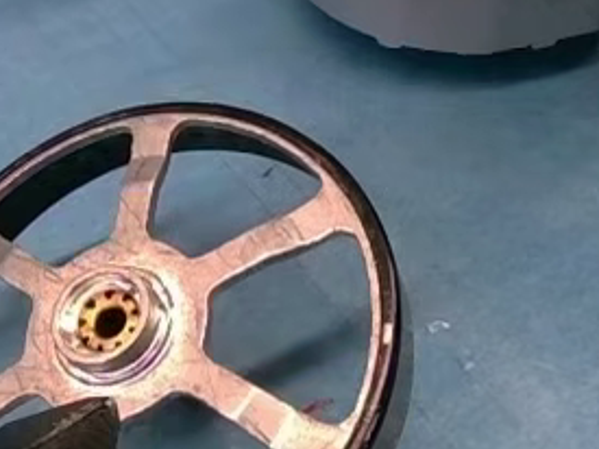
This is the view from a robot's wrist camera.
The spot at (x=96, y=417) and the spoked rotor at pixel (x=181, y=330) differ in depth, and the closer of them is the spot at (x=96, y=417).
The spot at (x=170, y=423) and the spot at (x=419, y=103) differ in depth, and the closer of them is the spot at (x=170, y=423).
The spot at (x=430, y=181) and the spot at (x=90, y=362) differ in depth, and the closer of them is the spot at (x=90, y=362).
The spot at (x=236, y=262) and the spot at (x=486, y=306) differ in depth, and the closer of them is the spot at (x=236, y=262).
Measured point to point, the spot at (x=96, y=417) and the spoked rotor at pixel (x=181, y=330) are 28 mm apart.
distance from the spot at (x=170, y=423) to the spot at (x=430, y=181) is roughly 74 mm
